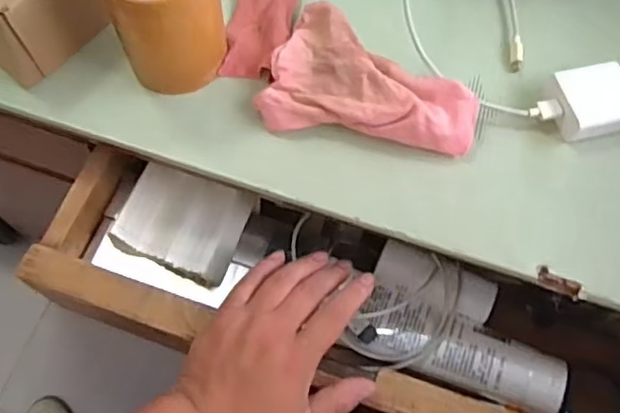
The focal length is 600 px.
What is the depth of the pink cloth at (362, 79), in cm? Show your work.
Edge pixels: (254, 99), (476, 131)
True size ≈ 16.6 cm
Apparent size = √((476 − 254)² + (131 − 99)²) = 224 px
Depth = focal length × true size / apparent size = 600 × 16.6 / 224 = 44.5 cm
